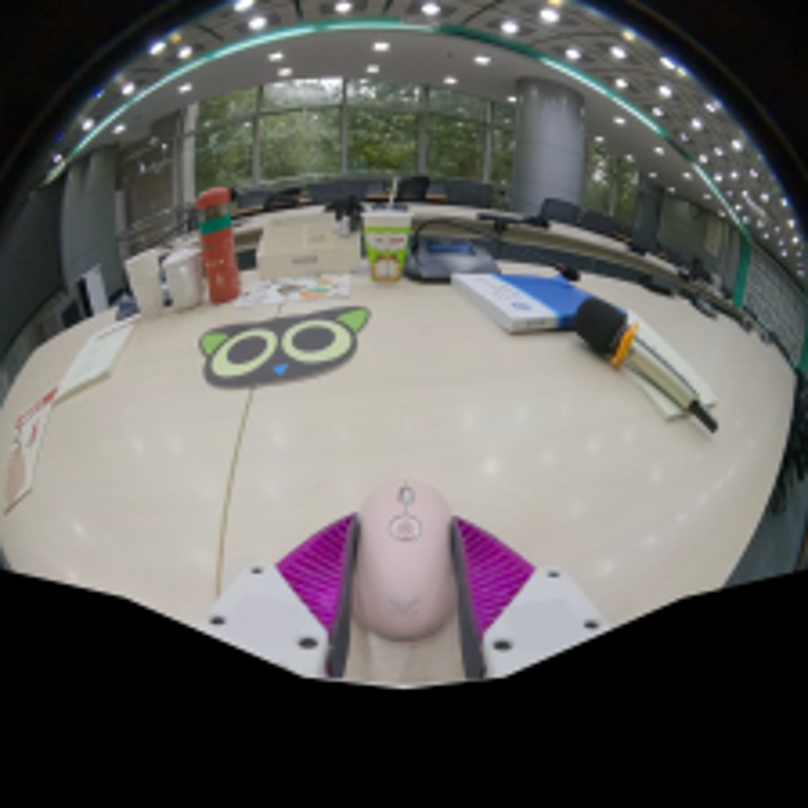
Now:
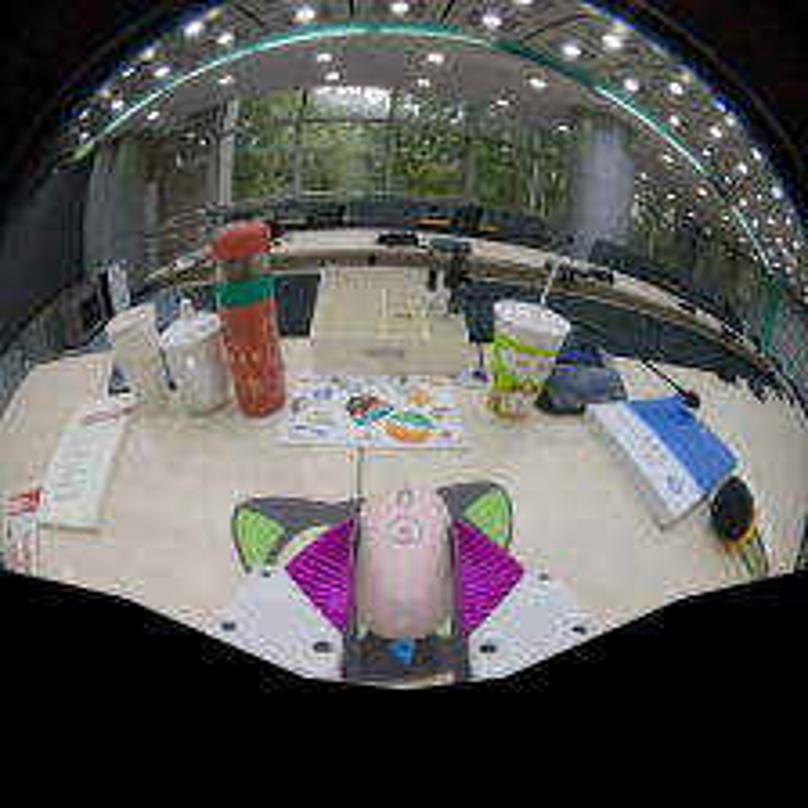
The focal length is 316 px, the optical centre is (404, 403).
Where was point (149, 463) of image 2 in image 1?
[149, 336]
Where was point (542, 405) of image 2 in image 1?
[412, 276]
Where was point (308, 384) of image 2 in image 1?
[255, 285]
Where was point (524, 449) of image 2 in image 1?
[392, 296]
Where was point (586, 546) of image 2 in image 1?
[424, 332]
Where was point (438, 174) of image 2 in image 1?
[396, 153]
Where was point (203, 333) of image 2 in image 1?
[190, 254]
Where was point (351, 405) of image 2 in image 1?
[280, 289]
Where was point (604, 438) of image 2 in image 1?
[462, 290]
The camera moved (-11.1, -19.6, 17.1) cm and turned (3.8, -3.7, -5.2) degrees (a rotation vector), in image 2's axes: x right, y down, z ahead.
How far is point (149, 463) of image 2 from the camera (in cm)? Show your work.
Same point in image 1: (149, 336)
Lens distortion: too large to triangulate
Depth by eye ≈ 26.8 cm
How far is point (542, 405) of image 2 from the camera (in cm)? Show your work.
Same point in image 1: (412, 276)
Lens distortion: too large to triangulate
Depth by eye ≈ 40.5 cm
